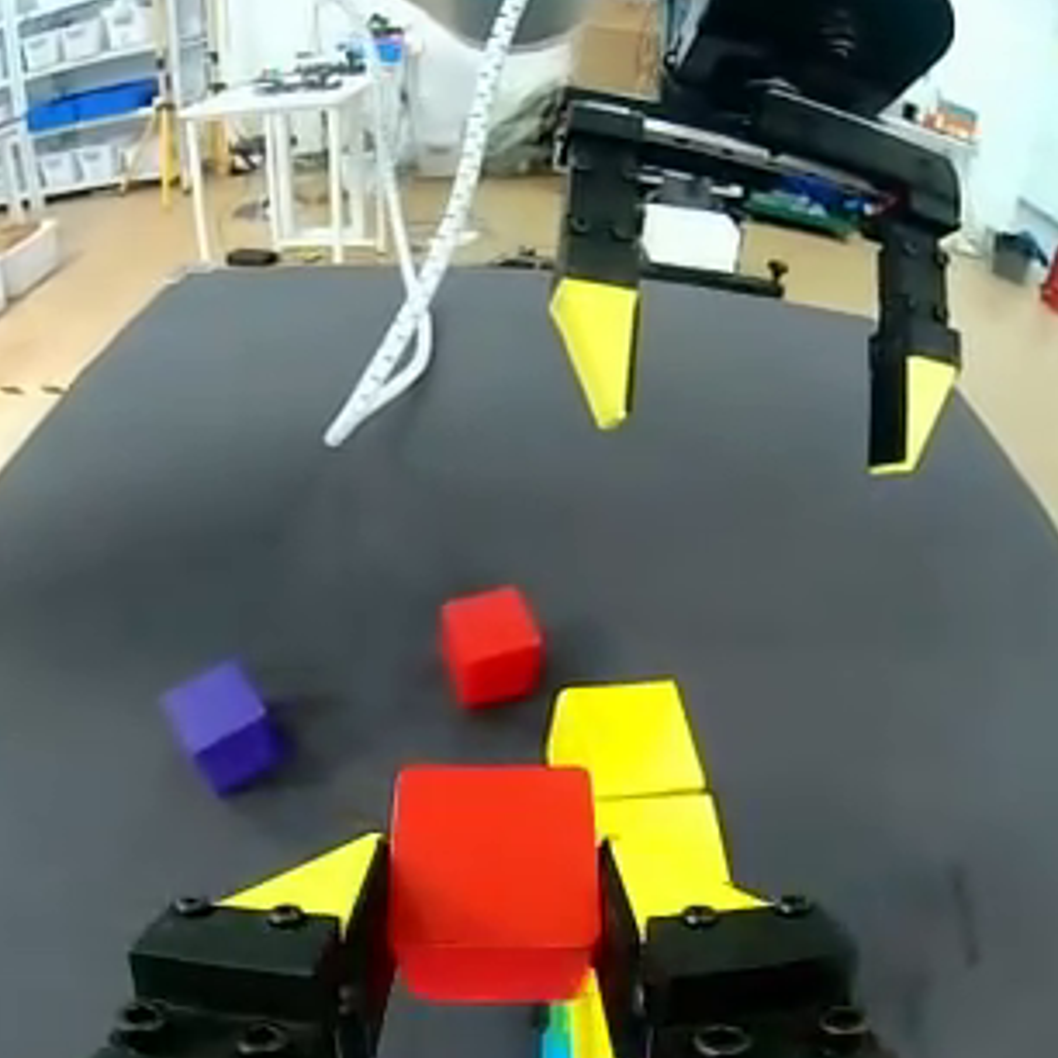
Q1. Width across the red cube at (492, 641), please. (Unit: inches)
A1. About 1.3 inches.

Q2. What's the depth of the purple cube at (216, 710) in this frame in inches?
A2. Approximately 9.2 inches.

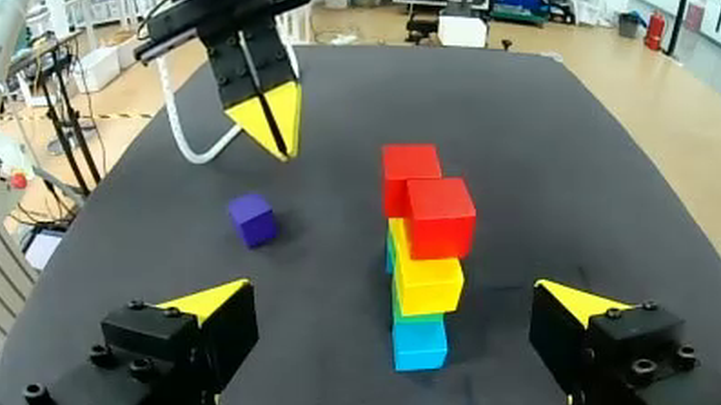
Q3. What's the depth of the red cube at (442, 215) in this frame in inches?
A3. Approximately 7.1 inches.

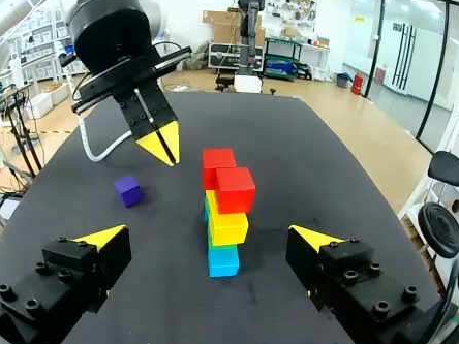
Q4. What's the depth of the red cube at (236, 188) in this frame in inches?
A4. Approximately 7.1 inches.

